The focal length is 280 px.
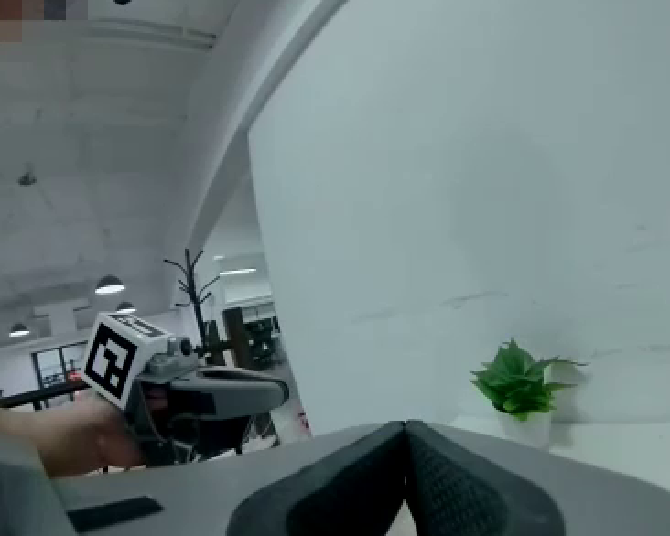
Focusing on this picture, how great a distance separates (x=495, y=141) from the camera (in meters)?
0.45

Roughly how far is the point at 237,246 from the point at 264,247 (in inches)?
137.97

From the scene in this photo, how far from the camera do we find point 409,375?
0.70 m

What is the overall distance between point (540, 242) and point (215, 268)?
4770 mm

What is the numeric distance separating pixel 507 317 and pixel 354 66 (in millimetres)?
833

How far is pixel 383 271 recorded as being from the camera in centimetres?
74.1

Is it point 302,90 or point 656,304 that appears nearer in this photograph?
point 656,304

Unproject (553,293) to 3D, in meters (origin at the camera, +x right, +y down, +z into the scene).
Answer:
(0.386, 0.043, 0.390)

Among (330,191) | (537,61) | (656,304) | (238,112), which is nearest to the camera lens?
(656,304)

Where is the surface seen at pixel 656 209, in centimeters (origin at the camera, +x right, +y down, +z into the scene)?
(47.4, -10.3, 23.8)

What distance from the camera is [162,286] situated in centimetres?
592.3

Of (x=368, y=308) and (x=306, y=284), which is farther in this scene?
(x=306, y=284)

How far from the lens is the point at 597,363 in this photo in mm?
323

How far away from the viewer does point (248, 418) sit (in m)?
0.25

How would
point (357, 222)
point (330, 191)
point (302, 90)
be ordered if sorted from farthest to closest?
point (302, 90)
point (330, 191)
point (357, 222)

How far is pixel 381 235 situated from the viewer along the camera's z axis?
0.73 meters

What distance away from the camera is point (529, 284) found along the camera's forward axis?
426mm

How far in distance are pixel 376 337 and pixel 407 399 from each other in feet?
0.67

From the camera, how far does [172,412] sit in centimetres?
23.1

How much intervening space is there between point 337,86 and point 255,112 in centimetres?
67.8

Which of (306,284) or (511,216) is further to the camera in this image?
(306,284)

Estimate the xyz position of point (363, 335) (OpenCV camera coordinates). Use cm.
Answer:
(8.4, 21.2, 84.6)

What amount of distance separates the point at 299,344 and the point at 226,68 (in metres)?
1.82
